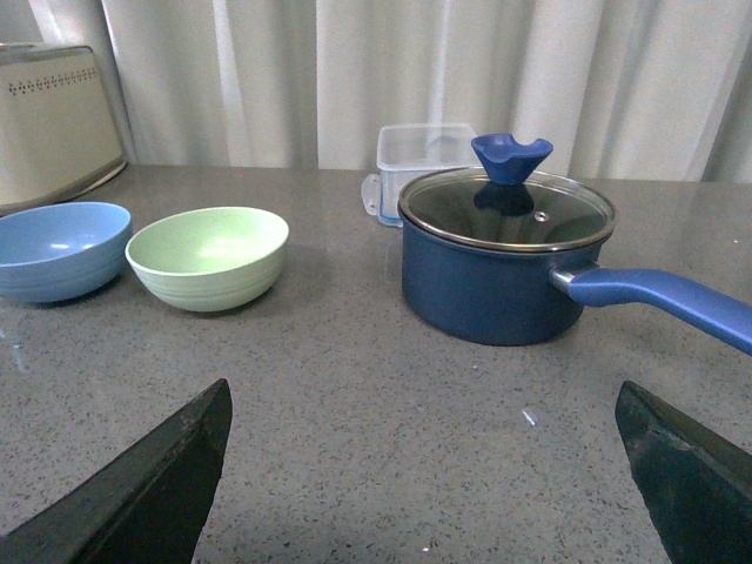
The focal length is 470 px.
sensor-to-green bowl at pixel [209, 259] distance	0.462 m.
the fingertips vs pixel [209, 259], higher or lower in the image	Lower.
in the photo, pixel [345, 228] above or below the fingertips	Above.
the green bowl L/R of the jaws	Left.
